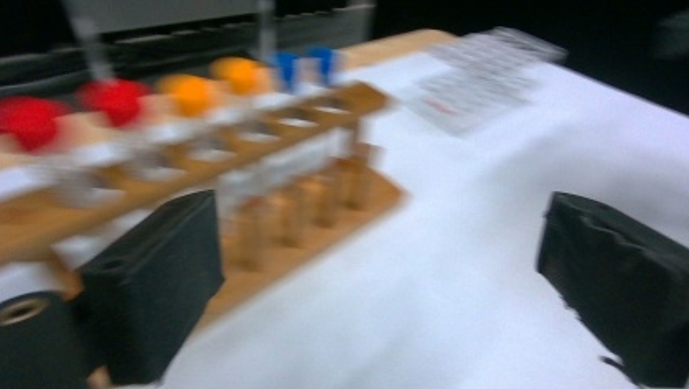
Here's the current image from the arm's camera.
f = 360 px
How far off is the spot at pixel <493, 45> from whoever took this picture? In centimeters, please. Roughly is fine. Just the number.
42

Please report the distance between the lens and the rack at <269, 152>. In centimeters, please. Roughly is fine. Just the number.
21

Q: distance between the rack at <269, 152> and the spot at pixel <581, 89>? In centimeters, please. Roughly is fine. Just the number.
51

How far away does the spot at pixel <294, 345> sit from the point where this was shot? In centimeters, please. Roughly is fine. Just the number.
21

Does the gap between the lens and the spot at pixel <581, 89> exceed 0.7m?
No.

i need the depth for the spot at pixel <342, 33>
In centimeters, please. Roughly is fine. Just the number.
228

